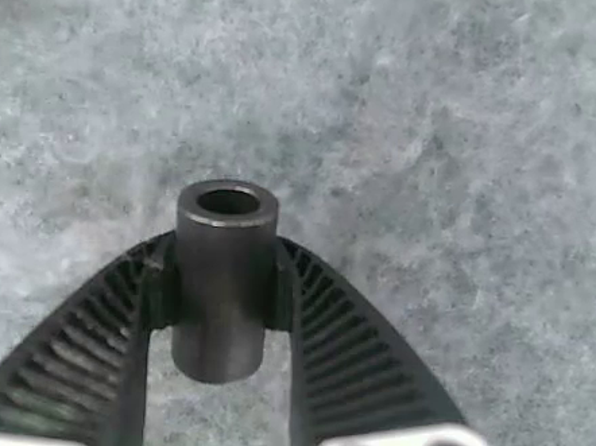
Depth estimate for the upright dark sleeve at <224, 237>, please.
0.110 m.

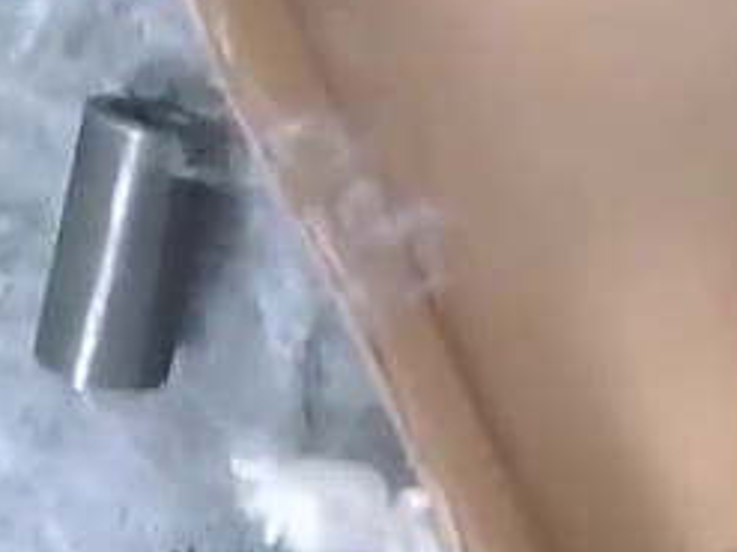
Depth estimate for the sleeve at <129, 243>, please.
0.165 m.

